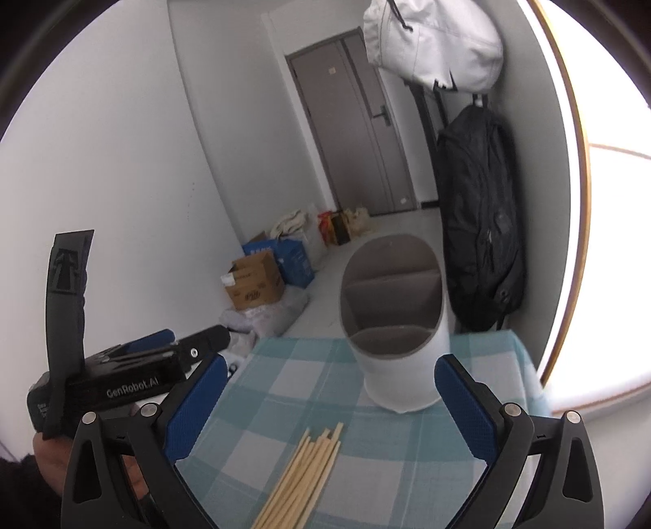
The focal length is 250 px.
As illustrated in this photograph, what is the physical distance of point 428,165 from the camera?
2.029 meters

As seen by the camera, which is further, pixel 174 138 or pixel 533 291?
pixel 174 138

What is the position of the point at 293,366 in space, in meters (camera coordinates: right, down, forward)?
(-0.062, 0.132, 0.374)

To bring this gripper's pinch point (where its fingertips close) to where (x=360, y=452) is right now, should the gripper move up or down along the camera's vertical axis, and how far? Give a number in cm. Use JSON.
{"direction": "down", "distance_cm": 14.5}

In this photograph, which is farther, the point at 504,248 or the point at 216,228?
the point at 216,228

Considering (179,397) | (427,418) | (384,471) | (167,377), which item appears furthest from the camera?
(427,418)

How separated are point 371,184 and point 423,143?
674 millimetres

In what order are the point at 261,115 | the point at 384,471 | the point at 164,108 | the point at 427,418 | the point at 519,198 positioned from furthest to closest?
the point at 261,115 → the point at 164,108 → the point at 519,198 → the point at 427,418 → the point at 384,471

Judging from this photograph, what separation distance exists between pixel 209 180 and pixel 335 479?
1.417 meters

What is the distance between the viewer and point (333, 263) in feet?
5.627

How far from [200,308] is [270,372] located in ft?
2.993

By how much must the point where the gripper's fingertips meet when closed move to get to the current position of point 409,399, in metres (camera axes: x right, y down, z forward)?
(0.078, 0.086, 0.104)

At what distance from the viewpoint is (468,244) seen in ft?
1.289

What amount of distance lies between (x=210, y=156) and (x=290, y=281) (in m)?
0.890

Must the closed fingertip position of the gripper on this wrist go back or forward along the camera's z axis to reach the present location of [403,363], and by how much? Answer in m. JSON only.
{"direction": "forward", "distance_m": 0.075}

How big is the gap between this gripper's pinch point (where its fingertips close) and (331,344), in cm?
27.5

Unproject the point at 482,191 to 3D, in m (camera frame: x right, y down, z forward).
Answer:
(0.233, -0.140, 0.323)

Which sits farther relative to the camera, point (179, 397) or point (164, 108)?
point (164, 108)

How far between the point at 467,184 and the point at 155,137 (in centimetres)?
131.0

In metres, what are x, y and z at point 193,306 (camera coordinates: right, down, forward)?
(-0.668, 0.120, 1.070)

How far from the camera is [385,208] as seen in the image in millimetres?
2442

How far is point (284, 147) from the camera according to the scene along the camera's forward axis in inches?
74.64

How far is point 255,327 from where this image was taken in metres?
1.094

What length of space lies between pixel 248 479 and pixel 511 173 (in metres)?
0.574

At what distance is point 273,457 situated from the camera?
0.775 ft

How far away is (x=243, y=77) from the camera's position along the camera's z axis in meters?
1.398

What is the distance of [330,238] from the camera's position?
201.1 centimetres
